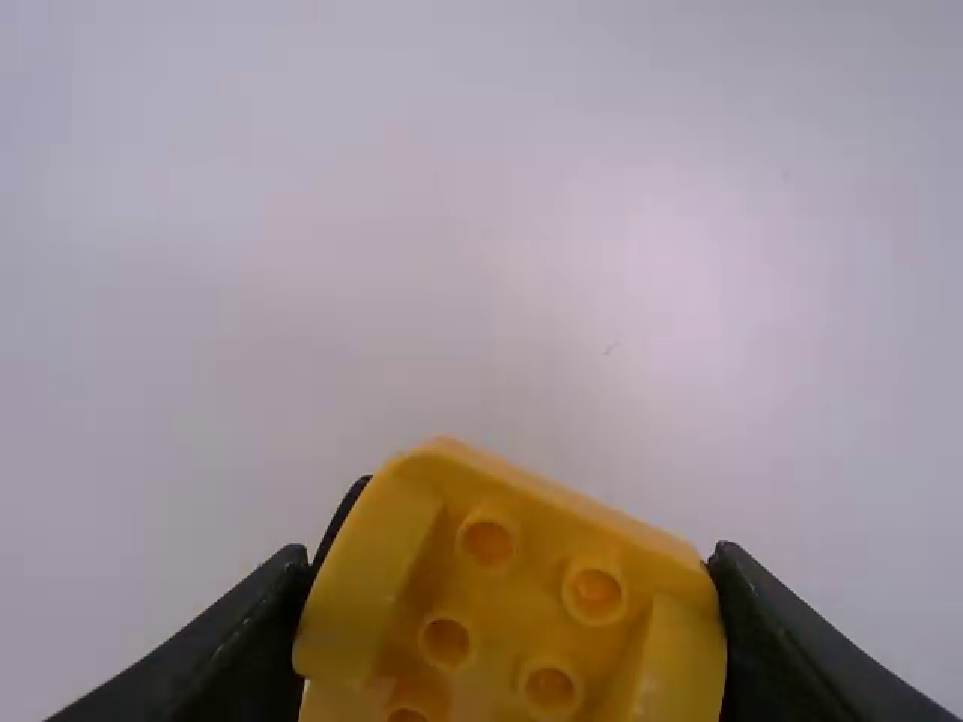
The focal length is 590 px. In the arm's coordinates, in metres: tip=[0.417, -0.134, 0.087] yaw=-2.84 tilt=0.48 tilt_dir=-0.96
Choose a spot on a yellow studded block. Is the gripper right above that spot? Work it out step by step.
Yellow studded block: at (512, 600)
Going straight down, the gripper lands at: (497, 579)
Offset right in the image ~ 0.004 m
Offset up in the image ~ 0.001 m
Image right, in the arm's axes = (cos(yaw), sin(yaw)) = (cos(-2.84), sin(-2.84)) = (-0.955, -0.297)
Image up, in the arm's axes = (-sin(yaw), cos(yaw)) = (0.297, -0.955)
Move = offset right * image right + offset up * image up = 0.004 * (-0.955, -0.297) + 0.001 * (0.297, -0.955) = (-0.004, -0.002) m
Target = tip + move = (0.417, -0.134) + (-0.004, -0.002) = (0.413, -0.136) m
Length of the move = sqrt((-0.004)**2 + (-0.002)**2) = 0.004 m
Lined up (within 0.02 m)? 0.004 < 0.02, so yes
